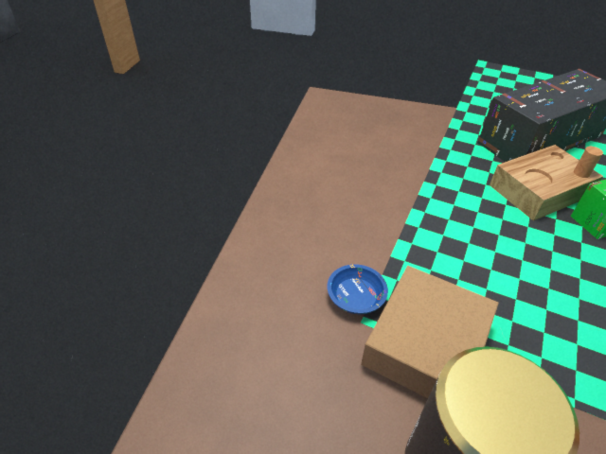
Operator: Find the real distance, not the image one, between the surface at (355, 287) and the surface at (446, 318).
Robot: 9.2 cm
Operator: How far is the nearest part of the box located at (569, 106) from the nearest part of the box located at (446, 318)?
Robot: 24.7 cm
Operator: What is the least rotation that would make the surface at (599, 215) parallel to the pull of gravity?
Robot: 0°
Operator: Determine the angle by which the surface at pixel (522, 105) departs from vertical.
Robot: 90°
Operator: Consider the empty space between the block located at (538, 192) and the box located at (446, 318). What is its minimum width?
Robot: 16.3 cm
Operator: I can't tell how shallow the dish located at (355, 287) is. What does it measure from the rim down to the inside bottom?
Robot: 1.0 cm
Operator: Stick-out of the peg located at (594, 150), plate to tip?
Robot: 3.1 cm
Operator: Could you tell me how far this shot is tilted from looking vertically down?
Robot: 45°
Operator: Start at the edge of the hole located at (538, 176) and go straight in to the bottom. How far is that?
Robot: 0.4 cm
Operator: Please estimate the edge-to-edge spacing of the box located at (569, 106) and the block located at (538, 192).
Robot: 0.4 cm
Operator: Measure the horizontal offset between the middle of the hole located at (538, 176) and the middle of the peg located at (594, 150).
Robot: 5.3 cm
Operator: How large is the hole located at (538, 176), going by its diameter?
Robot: 2.9 cm
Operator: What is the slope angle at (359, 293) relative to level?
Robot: 0°
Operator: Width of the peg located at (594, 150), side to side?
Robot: 1.7 cm
